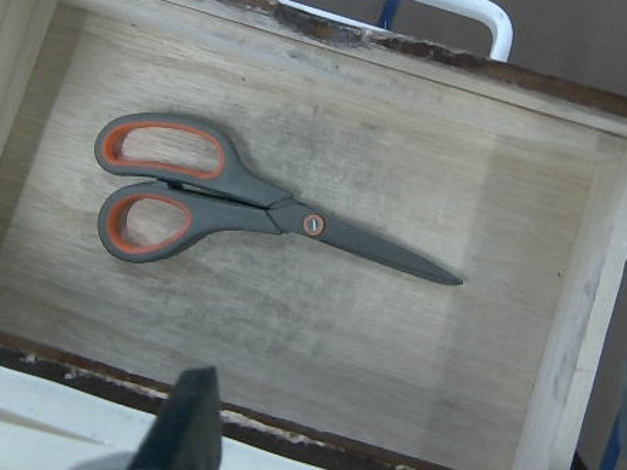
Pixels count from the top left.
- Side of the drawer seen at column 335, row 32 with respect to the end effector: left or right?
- Left for the drawer seen at column 335, row 32.
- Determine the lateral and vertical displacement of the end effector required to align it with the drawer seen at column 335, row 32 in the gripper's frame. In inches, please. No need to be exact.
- Move 1 inch left and 4 inches up.
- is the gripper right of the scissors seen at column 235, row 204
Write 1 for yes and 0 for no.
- 1
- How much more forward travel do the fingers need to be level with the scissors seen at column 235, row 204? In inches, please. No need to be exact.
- 7 inches.
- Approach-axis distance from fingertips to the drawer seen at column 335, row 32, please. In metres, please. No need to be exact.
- It's 0.16 metres.
